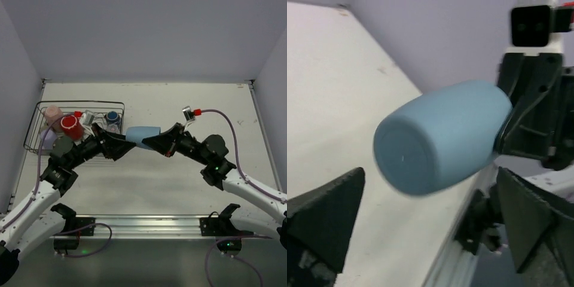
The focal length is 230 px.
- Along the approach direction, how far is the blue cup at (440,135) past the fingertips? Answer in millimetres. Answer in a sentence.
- The along-axis distance from the fingertips to the blue cup at (440,135) works out to 10 mm.
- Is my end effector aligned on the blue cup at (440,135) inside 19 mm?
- no
